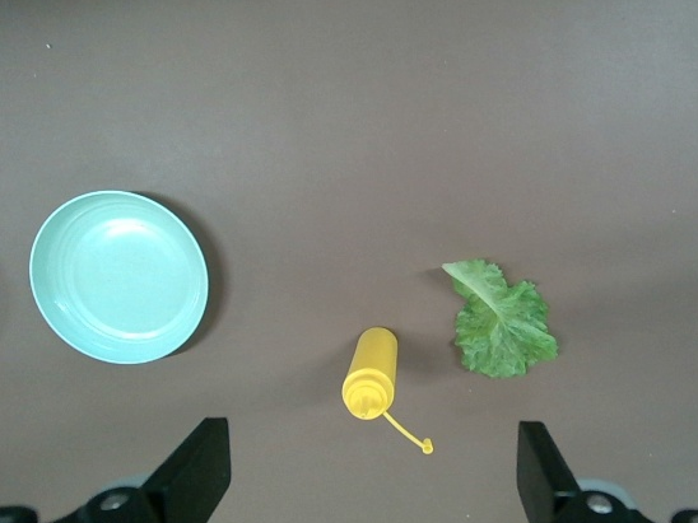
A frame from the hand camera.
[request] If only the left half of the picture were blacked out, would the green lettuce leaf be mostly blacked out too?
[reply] no
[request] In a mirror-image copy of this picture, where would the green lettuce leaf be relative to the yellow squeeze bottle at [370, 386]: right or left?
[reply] left
